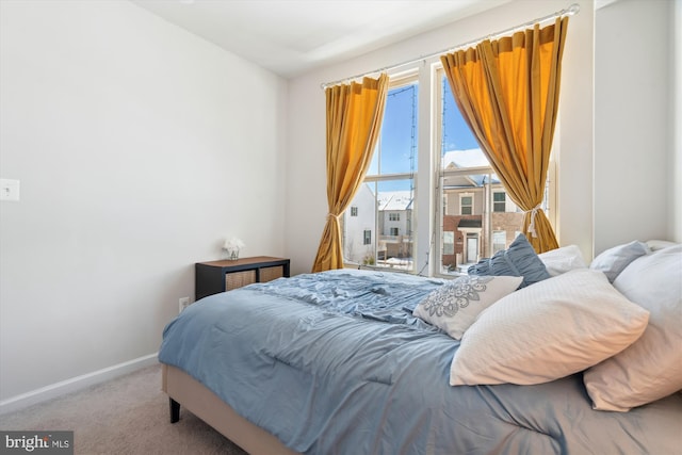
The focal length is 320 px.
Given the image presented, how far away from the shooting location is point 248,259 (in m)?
3.19

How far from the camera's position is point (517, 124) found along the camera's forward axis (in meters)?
2.38

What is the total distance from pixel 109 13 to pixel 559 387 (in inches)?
131

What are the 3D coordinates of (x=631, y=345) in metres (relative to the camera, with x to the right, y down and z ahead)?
(0.70, 0.29, 0.77)

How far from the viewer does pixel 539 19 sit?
231cm

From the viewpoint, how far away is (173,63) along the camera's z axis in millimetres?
2691

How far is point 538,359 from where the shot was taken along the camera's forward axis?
31.1 inches

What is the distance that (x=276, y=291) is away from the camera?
5.76ft

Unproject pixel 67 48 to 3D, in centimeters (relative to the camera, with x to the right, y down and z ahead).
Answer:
(-183, -120, 212)

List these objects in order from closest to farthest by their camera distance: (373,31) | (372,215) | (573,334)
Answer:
(573,334)
(373,31)
(372,215)

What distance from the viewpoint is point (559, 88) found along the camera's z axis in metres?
2.23

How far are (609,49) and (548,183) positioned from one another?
2.96 feet

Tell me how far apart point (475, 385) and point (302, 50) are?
10.6ft

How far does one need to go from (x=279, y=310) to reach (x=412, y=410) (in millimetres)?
742

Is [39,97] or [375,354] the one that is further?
[39,97]

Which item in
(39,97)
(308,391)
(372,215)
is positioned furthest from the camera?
(372,215)

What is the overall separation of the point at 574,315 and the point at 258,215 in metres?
3.07

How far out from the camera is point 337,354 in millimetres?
1076

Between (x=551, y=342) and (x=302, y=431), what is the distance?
2.67ft

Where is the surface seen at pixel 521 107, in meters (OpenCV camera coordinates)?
(1.35, -0.90, 2.37)

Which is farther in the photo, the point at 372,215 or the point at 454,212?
the point at 372,215

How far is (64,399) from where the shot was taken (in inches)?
80.2
